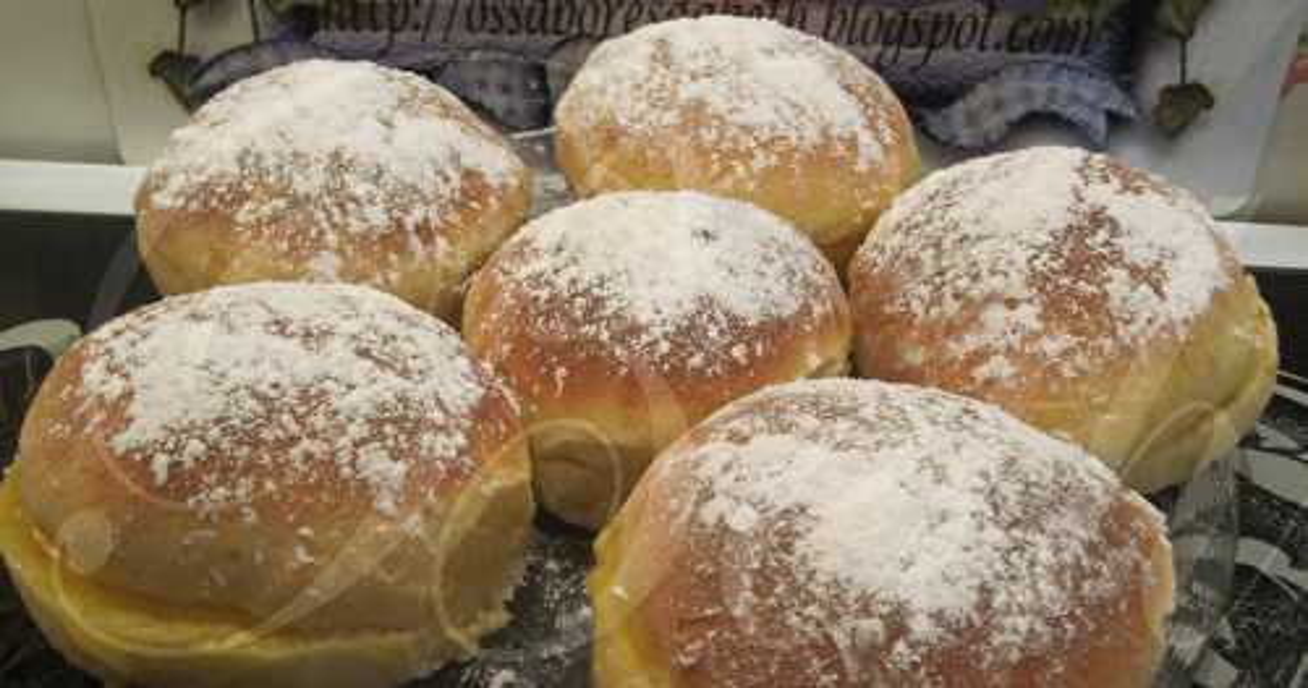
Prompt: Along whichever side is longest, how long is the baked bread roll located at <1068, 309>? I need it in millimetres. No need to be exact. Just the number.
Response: 95

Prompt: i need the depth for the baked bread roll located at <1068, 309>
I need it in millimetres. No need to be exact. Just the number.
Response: 444

